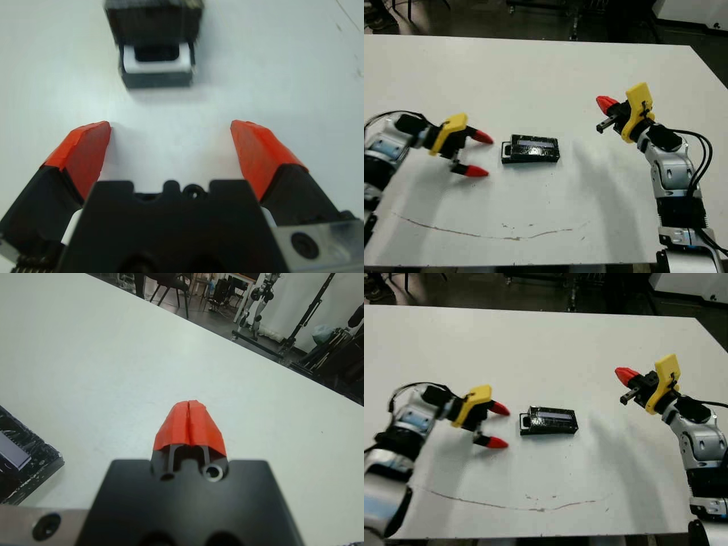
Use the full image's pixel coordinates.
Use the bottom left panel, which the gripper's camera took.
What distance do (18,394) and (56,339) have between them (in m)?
0.151

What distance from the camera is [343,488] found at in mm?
238

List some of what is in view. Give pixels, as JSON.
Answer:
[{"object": "lid", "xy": [23, 461]}]

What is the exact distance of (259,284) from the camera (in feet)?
9.008

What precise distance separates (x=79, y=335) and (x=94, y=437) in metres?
0.254

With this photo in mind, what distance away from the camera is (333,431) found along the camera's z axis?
0.331 metres

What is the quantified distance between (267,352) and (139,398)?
9.384 ft

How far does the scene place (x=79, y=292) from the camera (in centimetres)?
48.3

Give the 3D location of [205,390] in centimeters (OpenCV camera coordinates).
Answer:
(3.2, -5.4, 31.2)

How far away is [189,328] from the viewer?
1.678 feet

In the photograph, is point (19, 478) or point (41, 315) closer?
point (19, 478)

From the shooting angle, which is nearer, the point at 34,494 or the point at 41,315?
the point at 34,494

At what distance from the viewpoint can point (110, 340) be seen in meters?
0.347

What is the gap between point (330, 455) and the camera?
0.916 feet

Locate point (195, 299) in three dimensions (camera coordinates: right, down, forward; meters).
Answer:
(0.179, -2.713, 3.782)

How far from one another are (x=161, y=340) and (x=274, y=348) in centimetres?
300.1

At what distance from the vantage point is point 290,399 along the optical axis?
368 millimetres

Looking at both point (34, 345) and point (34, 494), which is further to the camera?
point (34, 345)
